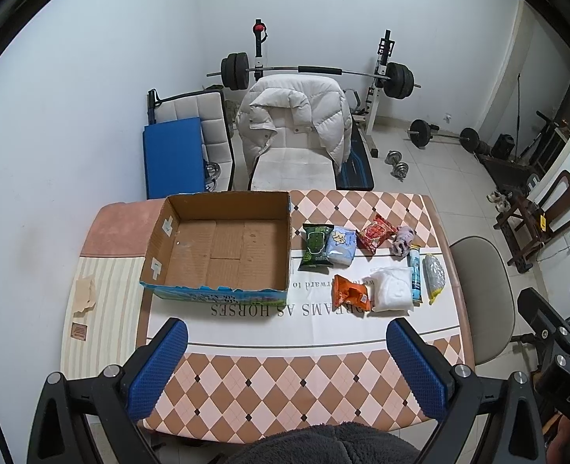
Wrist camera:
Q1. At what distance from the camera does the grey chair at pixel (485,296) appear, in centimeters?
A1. 46.4 cm.

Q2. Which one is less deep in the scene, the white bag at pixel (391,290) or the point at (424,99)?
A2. The white bag at pixel (391,290).

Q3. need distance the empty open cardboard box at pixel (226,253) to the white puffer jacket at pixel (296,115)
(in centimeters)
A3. 86.4 cm.

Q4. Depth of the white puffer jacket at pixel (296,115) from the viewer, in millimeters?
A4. 1132 mm.

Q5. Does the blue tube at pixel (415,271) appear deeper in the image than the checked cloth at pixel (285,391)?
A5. Yep.

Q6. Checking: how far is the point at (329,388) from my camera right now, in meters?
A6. 0.431 m.

